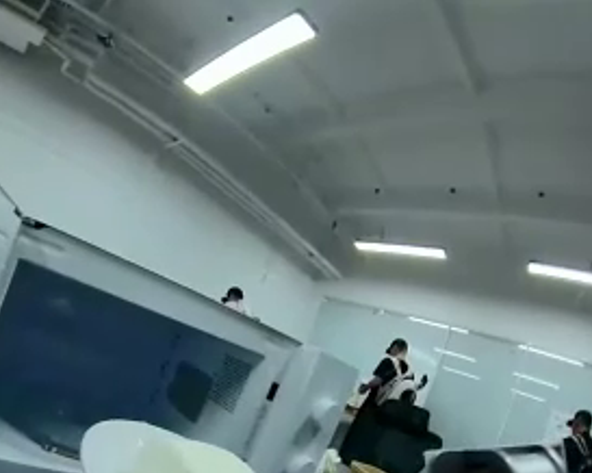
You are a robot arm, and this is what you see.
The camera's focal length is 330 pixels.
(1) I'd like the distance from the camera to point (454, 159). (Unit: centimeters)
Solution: around 412.0 centimeters
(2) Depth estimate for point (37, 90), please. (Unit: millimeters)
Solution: around 2657 millimeters
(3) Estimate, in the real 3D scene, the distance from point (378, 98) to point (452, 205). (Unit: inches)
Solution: around 72.6 inches
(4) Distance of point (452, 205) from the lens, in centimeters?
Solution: around 465.7 centimeters
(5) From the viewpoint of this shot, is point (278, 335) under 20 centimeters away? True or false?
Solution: false
